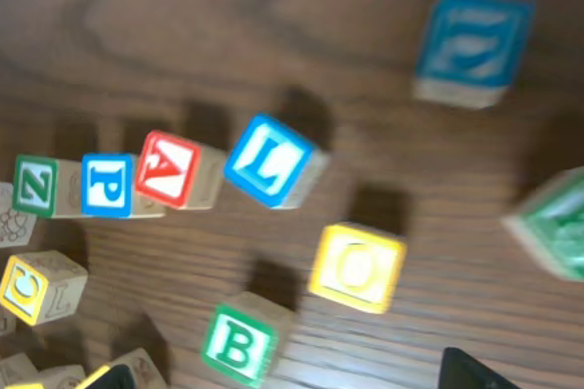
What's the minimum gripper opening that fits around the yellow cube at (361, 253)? 3.2 cm
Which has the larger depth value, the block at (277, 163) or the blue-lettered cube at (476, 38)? The block
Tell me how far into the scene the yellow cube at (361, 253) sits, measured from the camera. 17.1 cm
